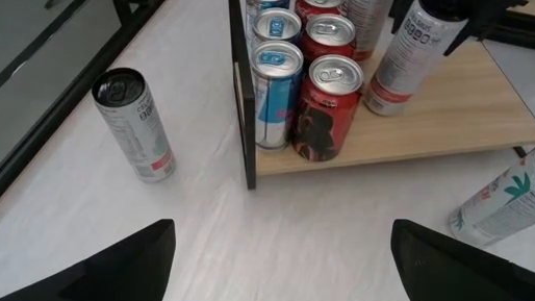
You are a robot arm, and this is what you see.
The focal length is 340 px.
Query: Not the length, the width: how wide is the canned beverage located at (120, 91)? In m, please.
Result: 0.053
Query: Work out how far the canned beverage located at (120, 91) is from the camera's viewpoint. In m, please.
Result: 0.338
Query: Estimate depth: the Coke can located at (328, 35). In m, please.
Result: 0.361
